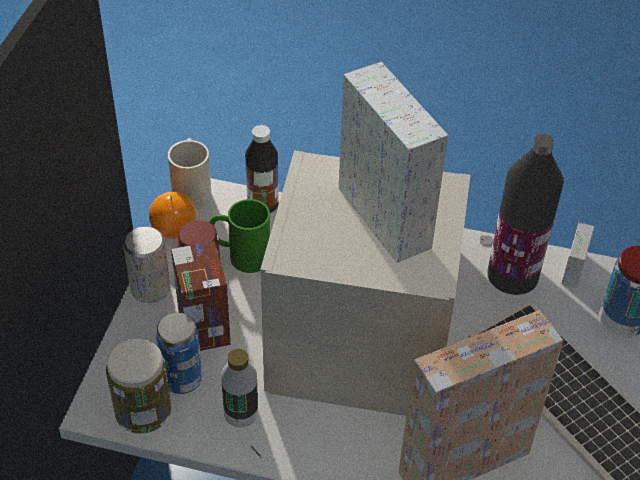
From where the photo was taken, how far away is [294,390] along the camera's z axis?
1705 mm

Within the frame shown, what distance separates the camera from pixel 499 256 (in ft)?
5.99

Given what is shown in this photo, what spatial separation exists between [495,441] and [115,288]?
0.91 metres

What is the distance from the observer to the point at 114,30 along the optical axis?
3685 mm

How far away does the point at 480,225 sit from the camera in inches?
122.96

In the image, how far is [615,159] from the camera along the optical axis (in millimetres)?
3316

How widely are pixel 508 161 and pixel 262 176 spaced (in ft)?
5.07

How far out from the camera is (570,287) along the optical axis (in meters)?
1.88

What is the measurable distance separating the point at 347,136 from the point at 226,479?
4.194ft

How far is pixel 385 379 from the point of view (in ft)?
5.39

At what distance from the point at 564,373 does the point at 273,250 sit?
529 mm

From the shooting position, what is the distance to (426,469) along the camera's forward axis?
5.039ft

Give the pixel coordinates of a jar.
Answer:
(138, 386)

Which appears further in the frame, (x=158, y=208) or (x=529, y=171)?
(x=158, y=208)

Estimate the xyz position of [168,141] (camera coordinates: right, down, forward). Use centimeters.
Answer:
(-45.4, -29.5, 332.9)

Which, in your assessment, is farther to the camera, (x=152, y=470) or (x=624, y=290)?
(x=152, y=470)

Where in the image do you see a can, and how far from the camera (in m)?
(147, 264), 1.764 m

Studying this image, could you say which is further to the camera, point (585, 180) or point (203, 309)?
point (585, 180)

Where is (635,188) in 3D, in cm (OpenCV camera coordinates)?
(91.9, -15.0, 323.6)
